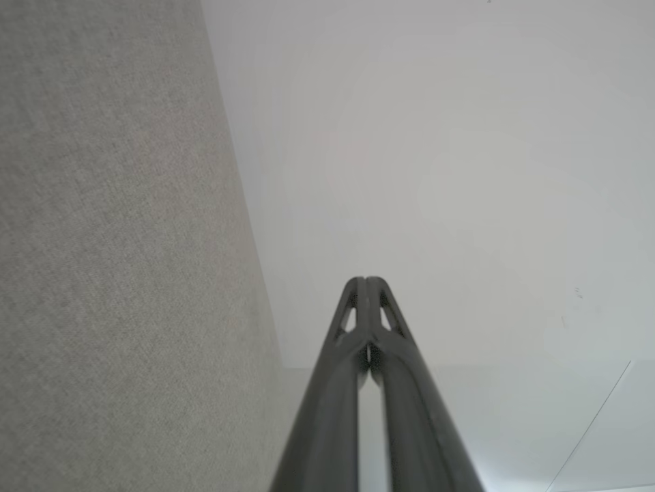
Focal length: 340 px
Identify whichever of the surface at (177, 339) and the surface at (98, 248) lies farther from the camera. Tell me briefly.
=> It would be the surface at (177, 339).
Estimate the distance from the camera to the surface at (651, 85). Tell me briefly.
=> Estimated at 0.410 meters.
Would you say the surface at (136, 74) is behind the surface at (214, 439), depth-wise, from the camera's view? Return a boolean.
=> False
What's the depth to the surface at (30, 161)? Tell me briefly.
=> About 0.157 meters from the camera.
